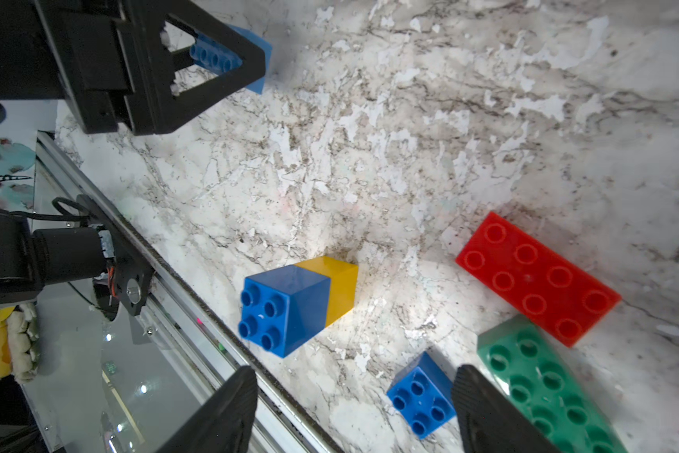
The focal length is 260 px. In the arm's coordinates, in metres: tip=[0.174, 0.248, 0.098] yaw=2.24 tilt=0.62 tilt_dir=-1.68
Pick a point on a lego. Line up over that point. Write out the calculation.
Lego: pixel (548, 289)
Spot straight below the gripper: (411, 308)
Gap right in the image ≈ 0.070 m
Gap up in the image ≈ 0.025 m
Image right, in the arm's axes = (cos(yaw), sin(yaw)) = (cos(2.24), sin(2.24)) = (-0.620, 0.784)
Image up, in the arm's axes = (-sin(yaw), cos(yaw)) = (-0.784, -0.620)
Move = gap right × image right + gap up × image up = 0.070 × (-0.620, 0.784) + 0.025 × (-0.784, -0.620) = (-0.063, 0.039) m
Goal = tip + move = (0.174, 0.248) + (-0.063, 0.039) = (0.111, 0.287) m
Length of the move = √((-0.063)² + 0.039²) = 0.074 m
Lined up before the move (within 0.02 m)? 0.074 ≥ 0.02, so no
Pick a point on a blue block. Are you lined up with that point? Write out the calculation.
Blue block: pixel (285, 294)
Spot straight below the gripper: (411, 308)
Gap right in the image ≈ -0.043 m
Gap up in the image ≈ 0.021 m
Image right, in the arm's axes = (cos(yaw), sin(yaw)) = (cos(2.24), sin(2.24)) = (-0.620, 0.784)
Image up, in the arm's axes = (-sin(yaw), cos(yaw)) = (-0.784, -0.620)
Move = gap right × image right + gap up × image up = -0.043 × (-0.620, 0.784) + 0.021 × (-0.784, -0.620) = (0.010, -0.047) m
Goal = tip + move = (0.174, 0.248) + (0.010, -0.047) = (0.184, 0.201) m
Length of the move = √(0.010² + (-0.047)²) = 0.048 m
Lined up (within 0.02 m)? 0.048 ≥ 0.02, so no
